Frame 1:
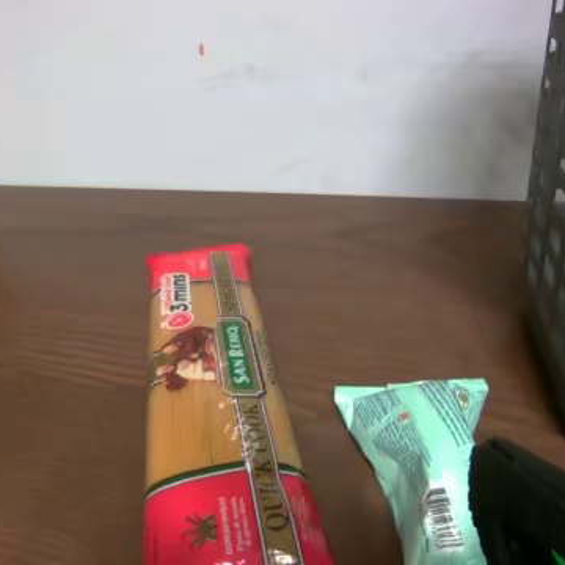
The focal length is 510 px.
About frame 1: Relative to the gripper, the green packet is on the right.
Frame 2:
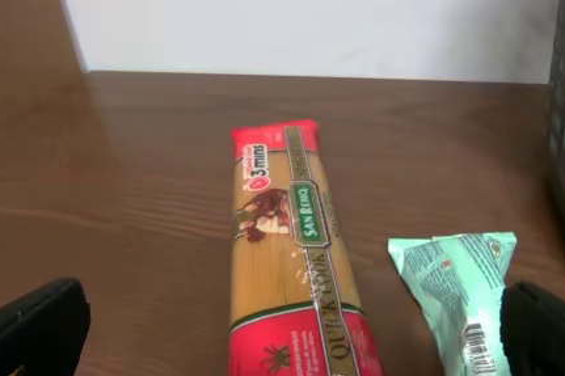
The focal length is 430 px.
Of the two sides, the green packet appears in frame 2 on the right.
